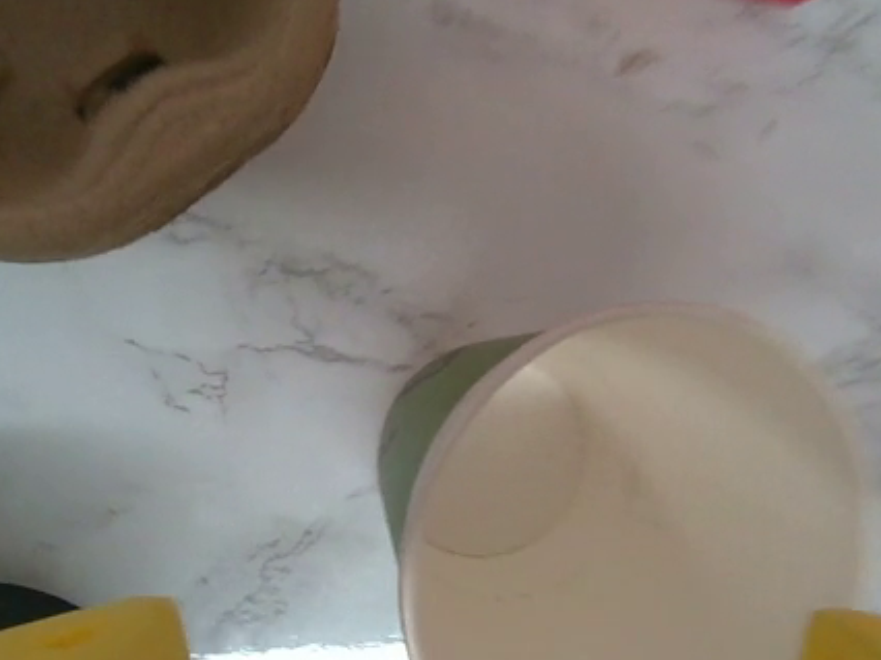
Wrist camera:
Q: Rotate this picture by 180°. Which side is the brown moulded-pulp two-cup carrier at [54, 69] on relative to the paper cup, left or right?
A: right
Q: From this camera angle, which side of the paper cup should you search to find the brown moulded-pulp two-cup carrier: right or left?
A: left
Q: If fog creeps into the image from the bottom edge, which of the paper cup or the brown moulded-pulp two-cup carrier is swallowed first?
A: the paper cup
